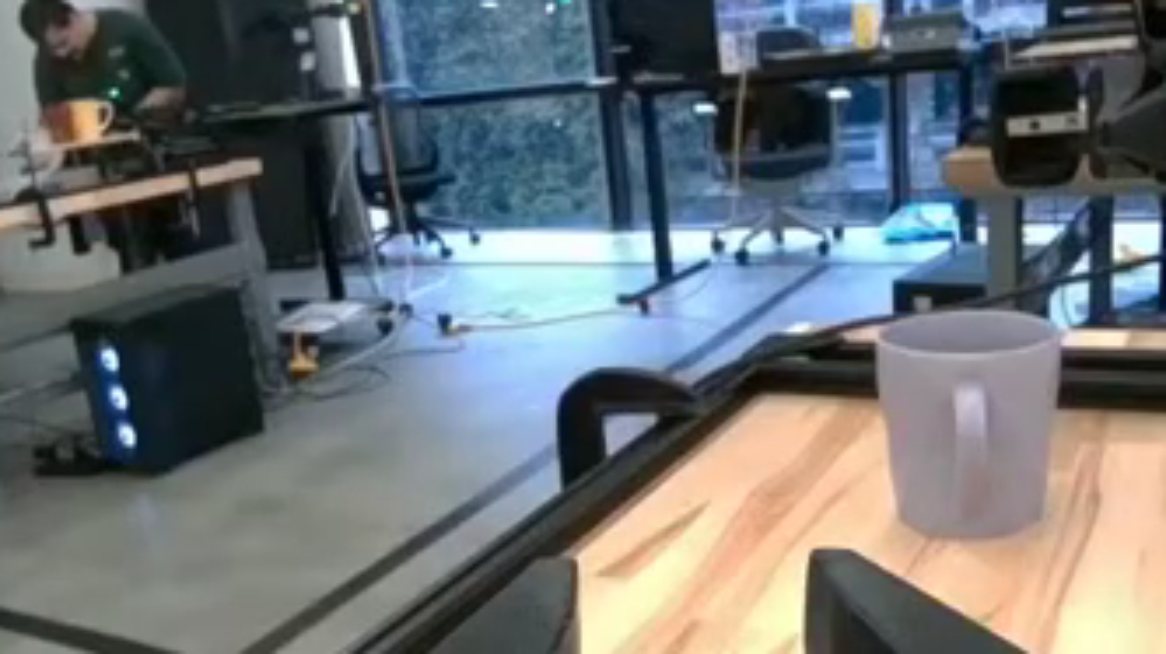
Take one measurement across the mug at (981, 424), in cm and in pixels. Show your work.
Real size ≈ 8.0 cm
Endpoints: (887, 424), (1052, 424)
Size in pixels = 1052 - 887 = 165 px
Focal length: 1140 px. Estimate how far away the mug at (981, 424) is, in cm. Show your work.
Distance = focal length · real size / size in pixels = 1140 · 8.0 / 165 = 55.3 cm
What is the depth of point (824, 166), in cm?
452.4
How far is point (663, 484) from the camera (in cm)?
69.0
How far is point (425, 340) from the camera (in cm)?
466.2
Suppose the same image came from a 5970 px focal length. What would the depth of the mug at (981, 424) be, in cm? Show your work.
Distance = focal length · real size / size in pixels = 5970 · 8.0 / 165 = 289.5 cm
